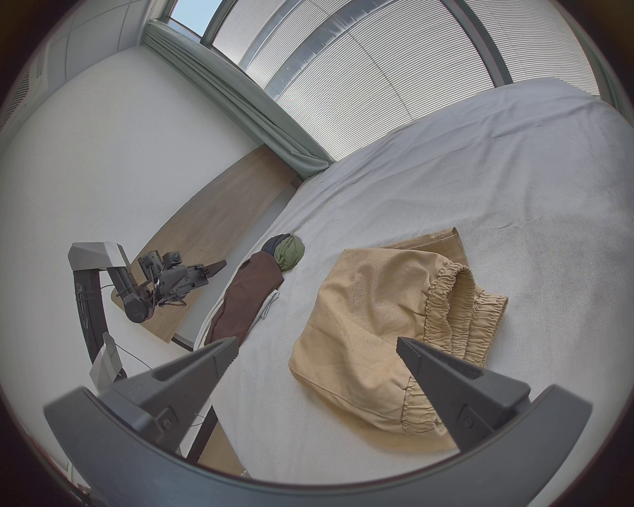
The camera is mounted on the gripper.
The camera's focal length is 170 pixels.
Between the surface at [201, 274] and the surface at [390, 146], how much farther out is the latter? 32.8cm
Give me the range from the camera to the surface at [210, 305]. 83.5cm
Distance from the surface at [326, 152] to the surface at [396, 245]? 118.9cm
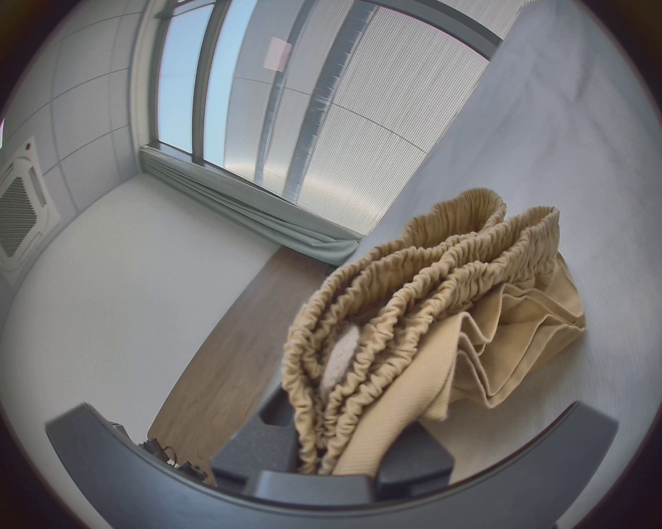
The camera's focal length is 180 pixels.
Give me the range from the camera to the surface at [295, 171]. 106.5cm
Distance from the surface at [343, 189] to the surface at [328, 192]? 9.9cm
